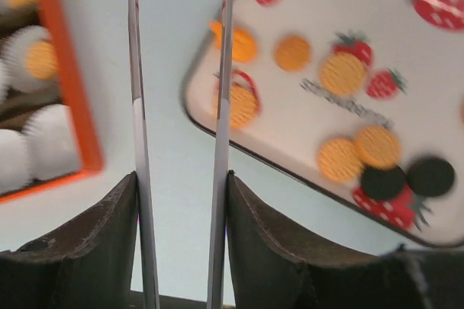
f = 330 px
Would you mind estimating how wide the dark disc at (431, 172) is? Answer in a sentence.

Measured across, the dark disc at (431, 172) comes to 4.8 cm.

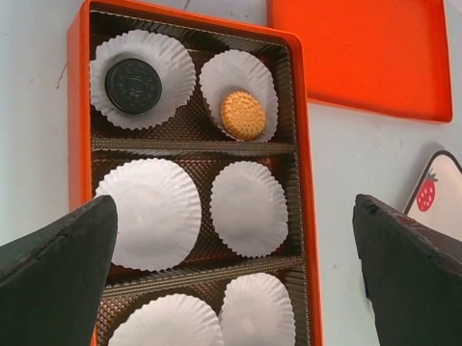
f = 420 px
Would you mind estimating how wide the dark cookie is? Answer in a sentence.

Measured across, the dark cookie comes to 4.6 cm.

